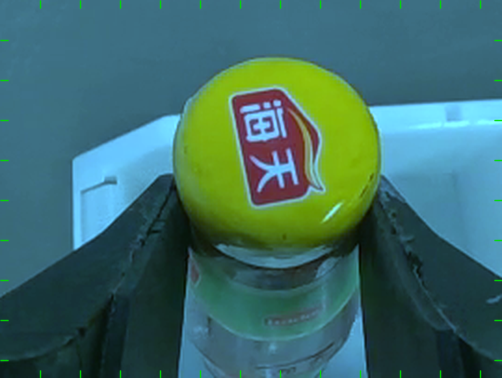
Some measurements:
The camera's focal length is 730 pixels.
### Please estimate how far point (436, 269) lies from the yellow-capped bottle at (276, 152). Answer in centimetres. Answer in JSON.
{"estimate_cm": 3.1}

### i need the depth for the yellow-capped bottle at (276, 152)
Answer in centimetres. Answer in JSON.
{"estimate_cm": 11.3}

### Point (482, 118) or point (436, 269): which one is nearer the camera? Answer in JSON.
{"estimate": "point (436, 269)"}

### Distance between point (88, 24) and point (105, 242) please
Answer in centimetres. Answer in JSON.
{"estimate_cm": 25.9}

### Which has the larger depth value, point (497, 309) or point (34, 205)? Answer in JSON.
{"estimate": "point (34, 205)"}

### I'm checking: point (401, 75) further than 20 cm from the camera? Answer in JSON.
{"estimate": true}

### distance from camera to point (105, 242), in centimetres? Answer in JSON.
{"estimate_cm": 10.8}

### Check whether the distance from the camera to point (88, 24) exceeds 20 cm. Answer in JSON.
{"estimate": true}

